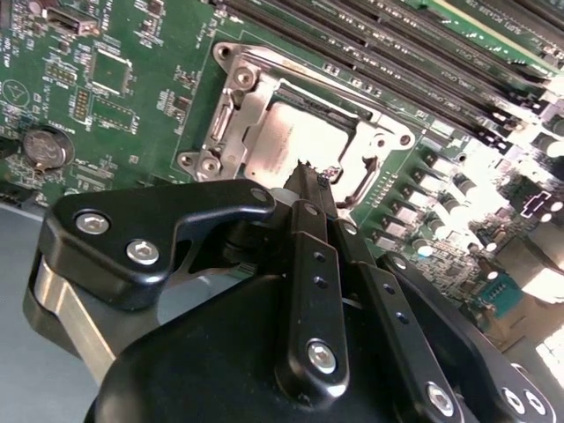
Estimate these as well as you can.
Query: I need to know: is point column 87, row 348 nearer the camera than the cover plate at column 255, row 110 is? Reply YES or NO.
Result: YES
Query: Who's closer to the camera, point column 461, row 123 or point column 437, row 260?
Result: point column 461, row 123
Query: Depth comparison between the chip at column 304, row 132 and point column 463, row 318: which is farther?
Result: the chip at column 304, row 132
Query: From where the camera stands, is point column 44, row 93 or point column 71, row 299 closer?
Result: point column 71, row 299
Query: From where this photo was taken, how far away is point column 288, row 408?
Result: approx. 6.0 centimetres
